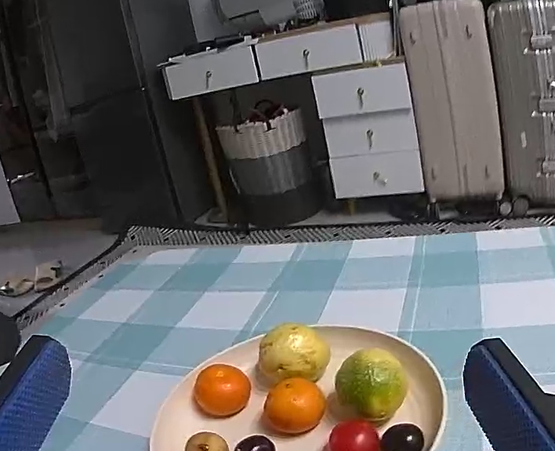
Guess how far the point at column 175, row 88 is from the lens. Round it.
I'd say 187 centimeters.

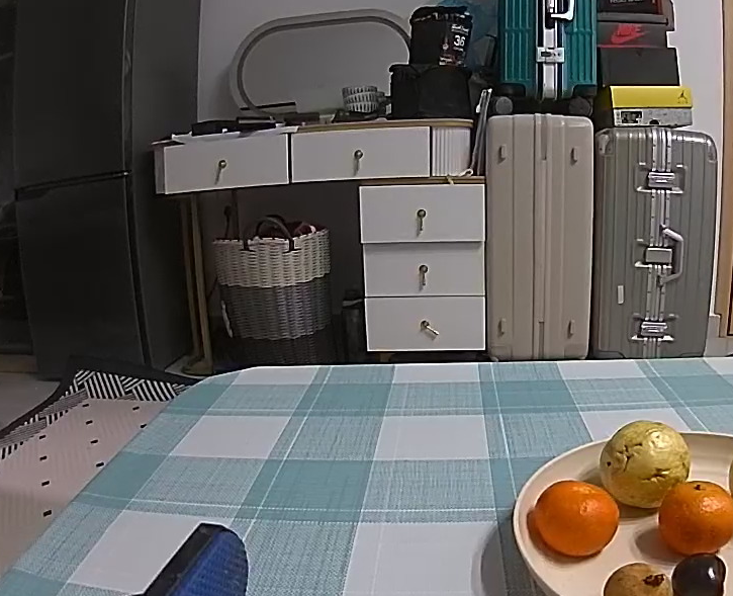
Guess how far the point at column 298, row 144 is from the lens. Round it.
I'd say 170 centimeters.

